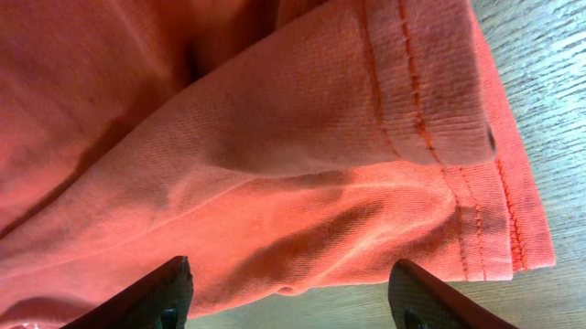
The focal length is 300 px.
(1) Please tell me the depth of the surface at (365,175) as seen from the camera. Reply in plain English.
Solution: The surface at (365,175) lies at roughly 10.9cm from the camera.
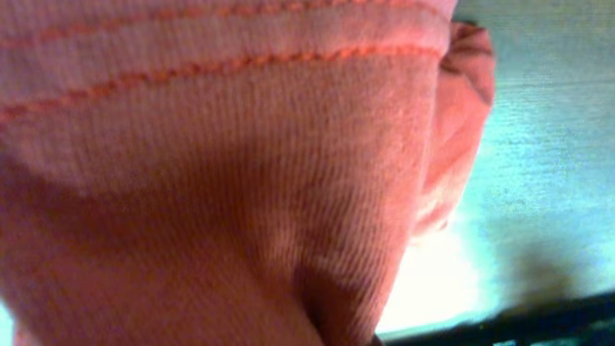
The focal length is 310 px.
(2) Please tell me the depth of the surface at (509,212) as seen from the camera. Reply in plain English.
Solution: The surface at (509,212) lies at roughly 25.3cm from the camera.
